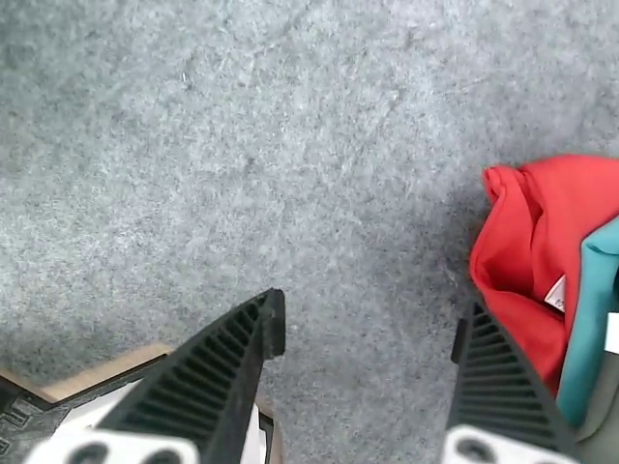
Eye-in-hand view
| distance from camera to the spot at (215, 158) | 206 mm |
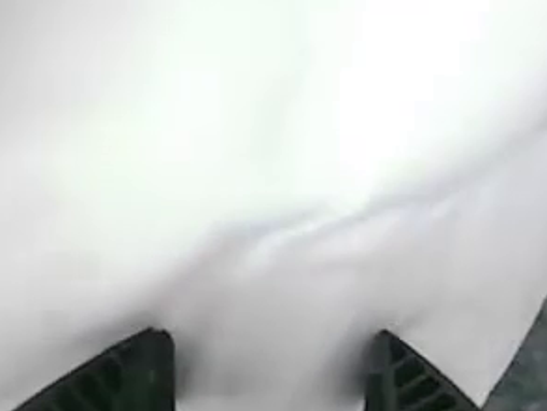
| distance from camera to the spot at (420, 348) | 129 mm |
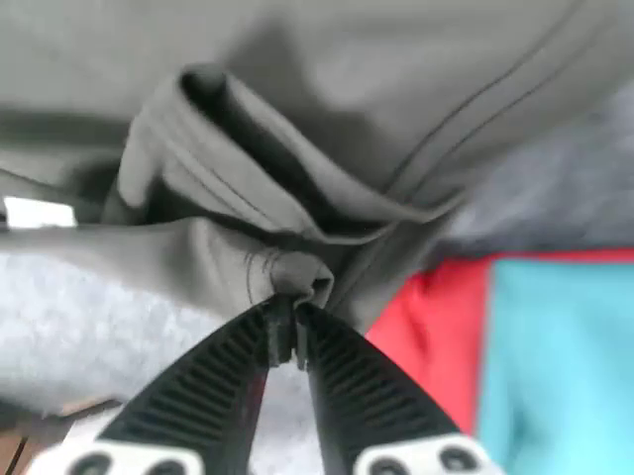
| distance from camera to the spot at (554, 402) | 125 mm |
